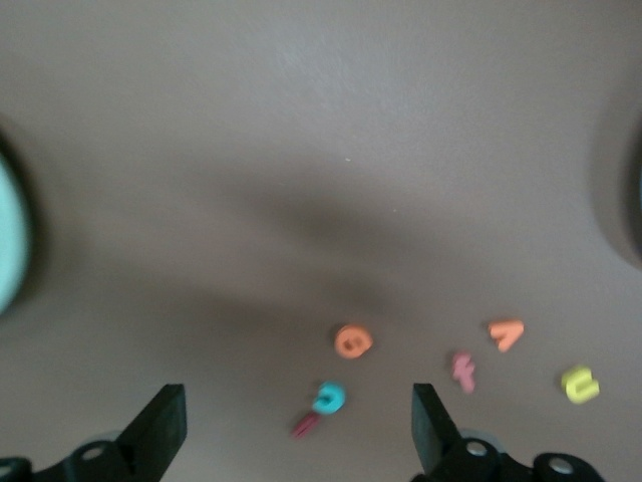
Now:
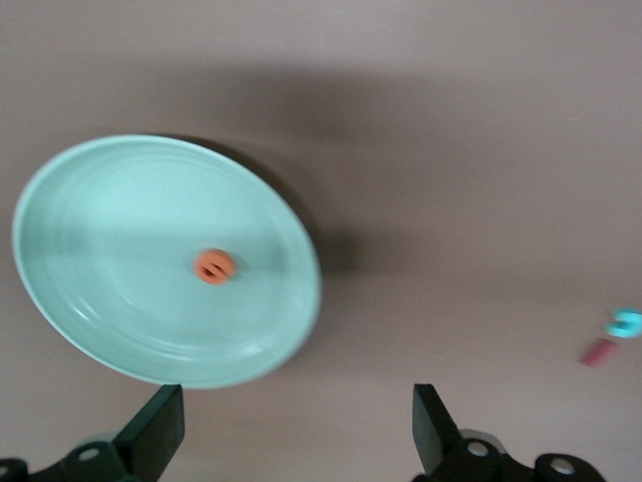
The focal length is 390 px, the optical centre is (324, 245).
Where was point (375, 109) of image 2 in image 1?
[120, 124]
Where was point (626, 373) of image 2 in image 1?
[334, 456]
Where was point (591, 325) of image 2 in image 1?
[300, 393]
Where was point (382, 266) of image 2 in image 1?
[109, 270]
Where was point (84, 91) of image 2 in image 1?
out of view
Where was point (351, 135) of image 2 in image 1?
[97, 138]
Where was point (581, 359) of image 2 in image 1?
[291, 429]
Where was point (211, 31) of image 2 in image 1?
out of view
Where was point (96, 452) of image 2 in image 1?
on the gripper
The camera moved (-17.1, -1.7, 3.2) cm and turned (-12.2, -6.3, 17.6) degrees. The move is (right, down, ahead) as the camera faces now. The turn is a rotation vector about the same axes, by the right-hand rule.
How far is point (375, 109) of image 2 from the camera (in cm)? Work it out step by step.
Match in image 1: (120, 124)
Lens distortion: small
Corrected for the turn = (120, 124) rotated by (12.2, 6.3, -17.6) degrees = (119, 102)
Parallax in x = 119 - 375 = -256 px
Pixels from centre = 119 - 324 = -205 px
Depth = (focal length × move right - pixels from centre × move ahead) / parallax = (390 × (-17.1) - (-205) × 3.2) / (-256) = (-6669 - (-656)) / (-256) = -6013 / (-256) = 23.5 cm
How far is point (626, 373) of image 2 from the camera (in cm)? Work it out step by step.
Match in image 1: (334, 456)
Lens distortion: small
Corrected for the turn = (334, 456) rotated by (12.2, 6.3, -17.6) degrees = (421, 344)
Parallax in x = 421 - 626 = -205 px
Pixels from centre = 421 - 324 = 97 px
Depth = (focal length × move right - pixels from centre × move ahead) / parallax = (390 × (-17.1) - 97 × 3.2) / (-205) = (-6669 - 310.4) / (-205) = -6979.4 / (-205) = 34.0 cm
